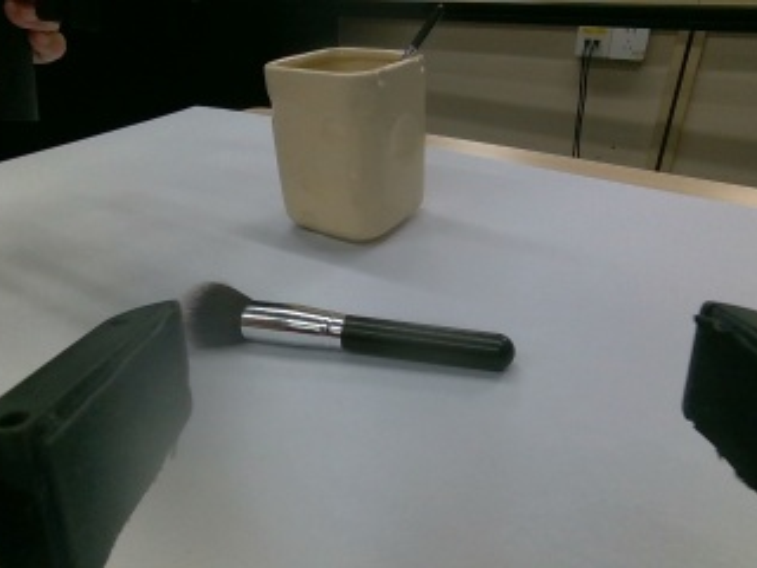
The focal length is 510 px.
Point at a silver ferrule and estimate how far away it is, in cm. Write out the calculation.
Position in the image: (292, 325)
Edges: (241, 319), (340, 329)
Span in the image = √((340 - 241)² + (329 - 319)²) = 100 px
Real span ≈ 4.9 cm
Depth = focal length · real span / span in the image = 510 · 4.9 / 100 = 25.0 cm
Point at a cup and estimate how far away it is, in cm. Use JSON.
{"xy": [346, 91], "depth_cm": 28.7}
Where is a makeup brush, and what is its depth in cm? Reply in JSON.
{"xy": [228, 320], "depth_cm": 25.6}
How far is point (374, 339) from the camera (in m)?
0.245
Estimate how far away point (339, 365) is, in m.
0.247
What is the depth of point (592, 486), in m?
0.187
